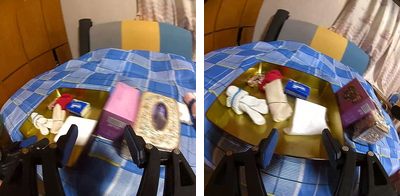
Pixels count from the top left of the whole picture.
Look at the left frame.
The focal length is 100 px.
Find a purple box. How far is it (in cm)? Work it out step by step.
Position in the image: (117, 113)
Endpoints: (104, 106), (135, 119)
Span in pixels = sqrt((135 - 104)^2 + (119 - 106)^2) = 34 px
Actual span ≈ 6.5 cm
Distance from the camera = focal length * actual span / span in pixels = 100 * 6.5 / 34 = 19.1 cm
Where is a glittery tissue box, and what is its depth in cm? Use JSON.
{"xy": [158, 116], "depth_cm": 18.6}
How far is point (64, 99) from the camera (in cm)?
39.1
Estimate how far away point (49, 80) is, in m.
0.672
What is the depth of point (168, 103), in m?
0.209
